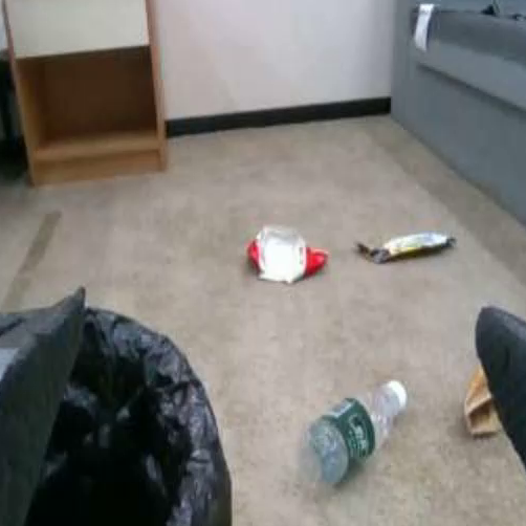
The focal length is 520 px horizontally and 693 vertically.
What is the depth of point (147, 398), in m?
0.316
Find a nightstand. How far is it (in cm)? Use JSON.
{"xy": [81, 20], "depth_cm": 135.4}
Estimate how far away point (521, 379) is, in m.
0.114
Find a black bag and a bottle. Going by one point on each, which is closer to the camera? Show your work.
Black bag: pixel (140, 415), depth: about 33.1 cm
Bottle: pixel (343, 436), depth: about 58.4 cm
Depths: 33.1 < 58.4
Closer: black bag
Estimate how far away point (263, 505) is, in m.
0.595
